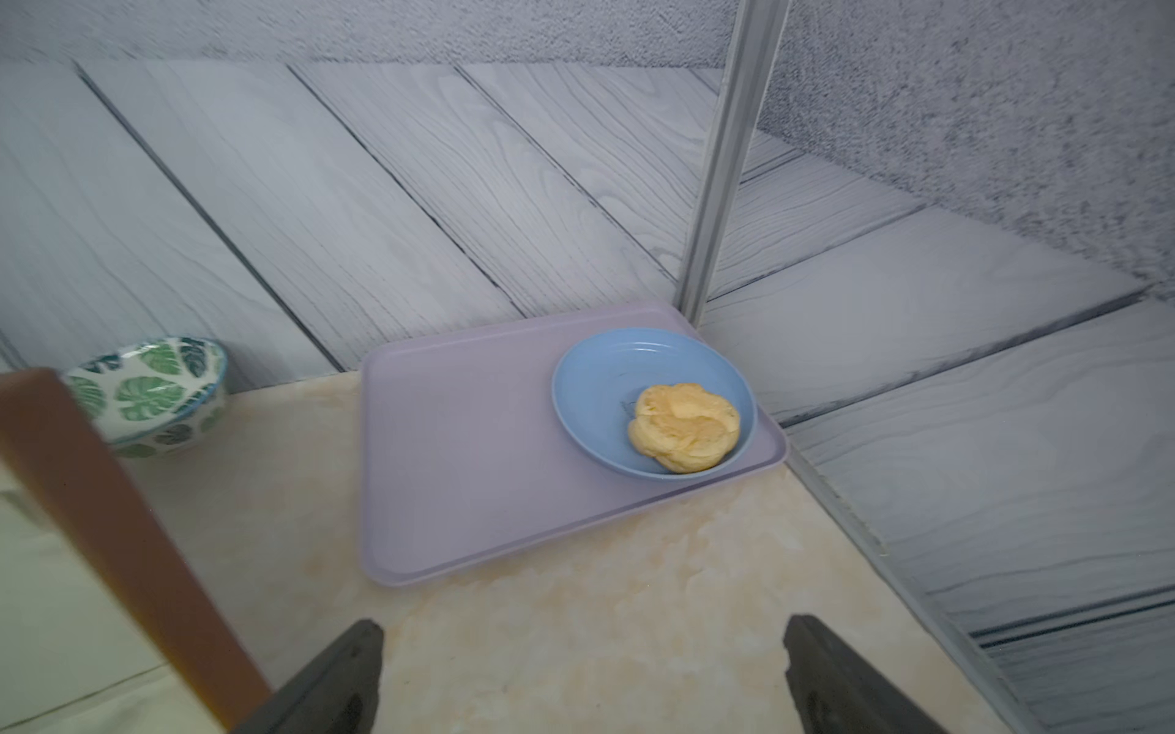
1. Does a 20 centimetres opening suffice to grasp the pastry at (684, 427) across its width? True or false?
true
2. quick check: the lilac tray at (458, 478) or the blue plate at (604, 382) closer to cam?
the lilac tray
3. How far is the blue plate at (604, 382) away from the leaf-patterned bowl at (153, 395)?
40.7 centimetres
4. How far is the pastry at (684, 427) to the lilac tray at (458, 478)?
19.4 centimetres
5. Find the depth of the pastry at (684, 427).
34.7 centimetres
